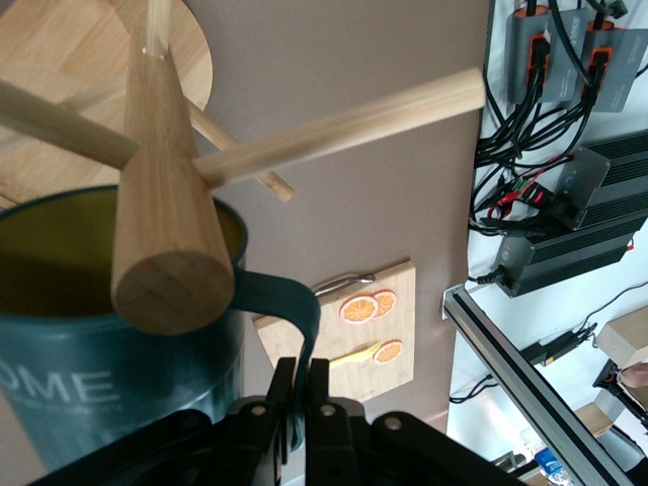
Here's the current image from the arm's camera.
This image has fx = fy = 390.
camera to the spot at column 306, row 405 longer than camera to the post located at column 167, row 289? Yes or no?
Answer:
Yes
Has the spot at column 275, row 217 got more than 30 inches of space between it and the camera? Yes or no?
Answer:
No
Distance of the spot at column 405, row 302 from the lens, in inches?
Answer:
23.7 inches
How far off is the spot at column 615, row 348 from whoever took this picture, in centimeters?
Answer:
106.0 centimeters
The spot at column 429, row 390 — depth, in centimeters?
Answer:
88.3 centimeters
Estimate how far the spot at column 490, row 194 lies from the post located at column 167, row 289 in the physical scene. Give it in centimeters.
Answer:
55.8 centimeters
